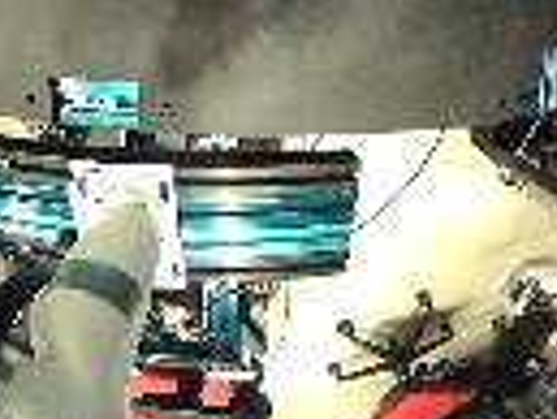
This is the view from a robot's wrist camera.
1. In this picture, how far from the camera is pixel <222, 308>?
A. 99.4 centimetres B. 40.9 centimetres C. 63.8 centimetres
C
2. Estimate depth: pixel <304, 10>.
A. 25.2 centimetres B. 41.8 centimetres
A
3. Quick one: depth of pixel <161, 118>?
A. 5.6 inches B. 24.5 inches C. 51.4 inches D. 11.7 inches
D
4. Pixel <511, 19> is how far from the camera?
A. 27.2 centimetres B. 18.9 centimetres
A
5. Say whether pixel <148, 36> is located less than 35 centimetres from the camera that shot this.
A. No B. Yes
B
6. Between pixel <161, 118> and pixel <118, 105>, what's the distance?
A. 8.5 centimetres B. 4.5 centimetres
B
